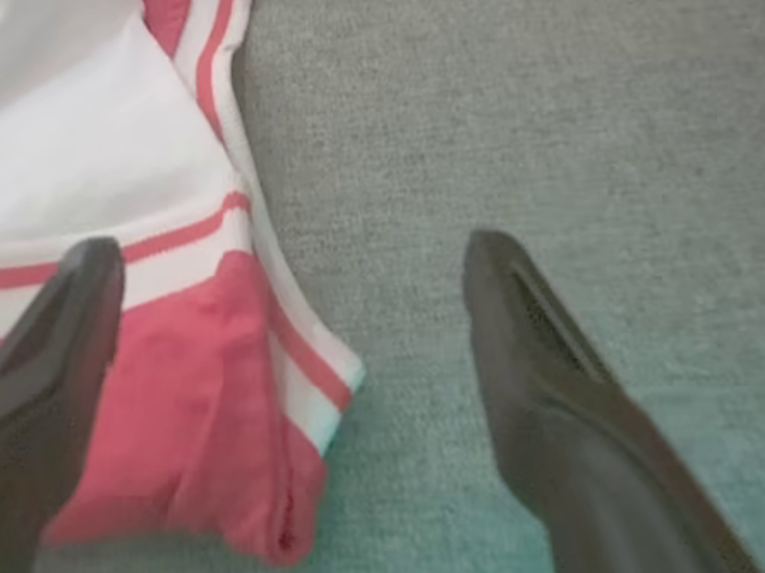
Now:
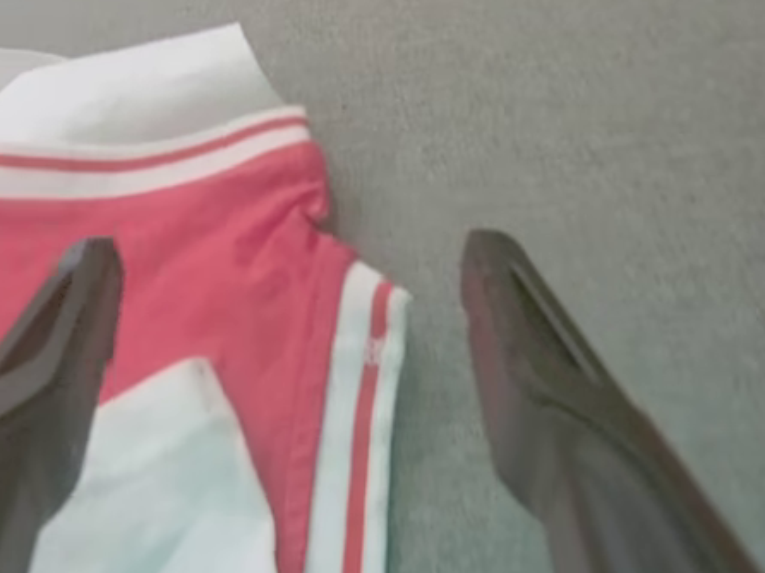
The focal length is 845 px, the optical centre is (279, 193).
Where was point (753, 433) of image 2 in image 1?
[627, 240]
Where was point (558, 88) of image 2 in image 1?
out of view
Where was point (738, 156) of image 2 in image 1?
out of view
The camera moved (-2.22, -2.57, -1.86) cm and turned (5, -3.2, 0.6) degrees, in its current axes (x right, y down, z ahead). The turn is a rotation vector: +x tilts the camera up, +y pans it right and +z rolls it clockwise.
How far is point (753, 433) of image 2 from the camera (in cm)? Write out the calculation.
Match in image 1: (627, 240)
Lens distortion: small
Corrected for the turn = (627, 240) rotated by (-5, 3.2, -0.6) degrees = (688, 313)
Disparity in y = 313 - 433 = -120 px
Pixels from centre = 313 - 193 = 120 px
Depth = (focal length · move down - pixels from centre · move ahead) / disparity = (845 · (-2.57) - 120 · (-1.86)) / (-120) = (-2171.65 - (-223.2)) / (-120) = -1948.45 / (-120) = 16.2 cm
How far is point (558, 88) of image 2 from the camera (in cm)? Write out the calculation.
Match in image 1: out of view, so can't triangulate
Depth by eye ≈ 24.4 cm
